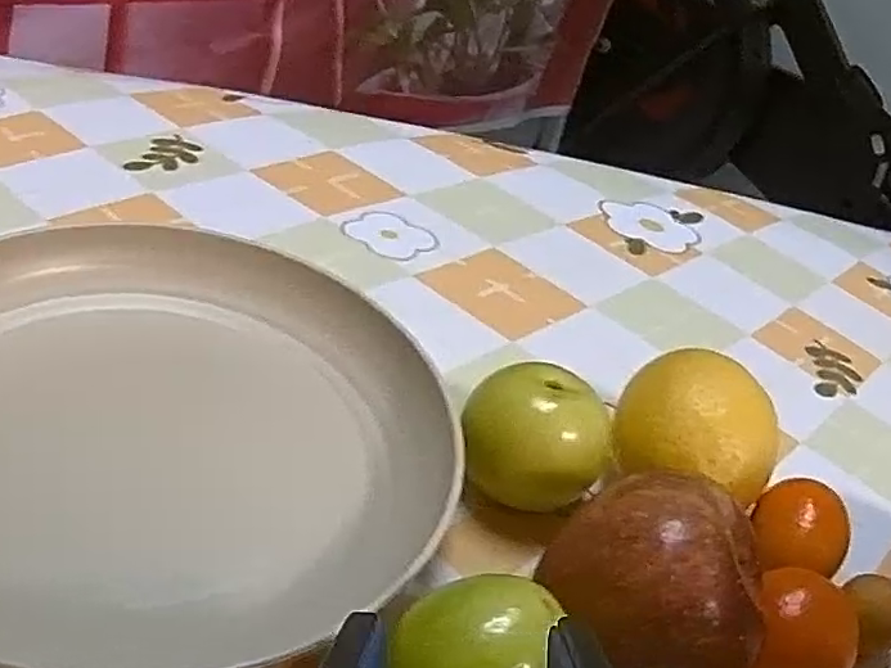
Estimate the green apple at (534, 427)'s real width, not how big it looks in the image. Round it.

roughly 4 centimetres

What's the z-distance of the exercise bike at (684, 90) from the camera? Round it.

roughly 142 centimetres

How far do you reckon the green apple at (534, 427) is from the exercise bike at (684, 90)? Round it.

roughly 128 centimetres

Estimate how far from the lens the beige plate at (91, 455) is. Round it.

roughly 27 centimetres

